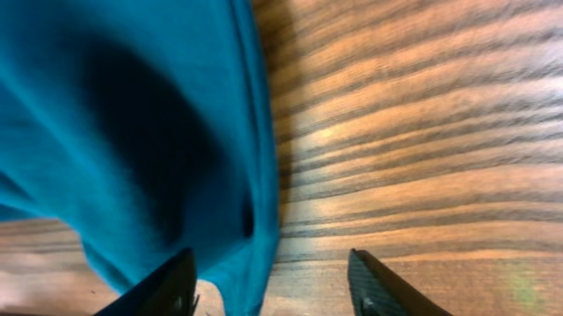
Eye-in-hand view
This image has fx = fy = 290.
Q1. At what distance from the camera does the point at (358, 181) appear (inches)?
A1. The camera is separated from the point at (358, 181) by 4.4 inches.

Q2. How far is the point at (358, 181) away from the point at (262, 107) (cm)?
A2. The 3D distance between the point at (358, 181) and the point at (262, 107) comes to 4.7 centimetres.

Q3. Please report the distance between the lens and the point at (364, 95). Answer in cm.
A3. From the viewpoint of this photo, the point at (364, 95) is 9.1 centimetres away.

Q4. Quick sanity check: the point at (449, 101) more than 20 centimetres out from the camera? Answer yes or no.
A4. no

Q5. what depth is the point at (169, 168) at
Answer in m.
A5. The camera is separated from the point at (169, 168) by 0.108 metres.

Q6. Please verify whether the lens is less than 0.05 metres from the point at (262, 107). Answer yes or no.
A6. no

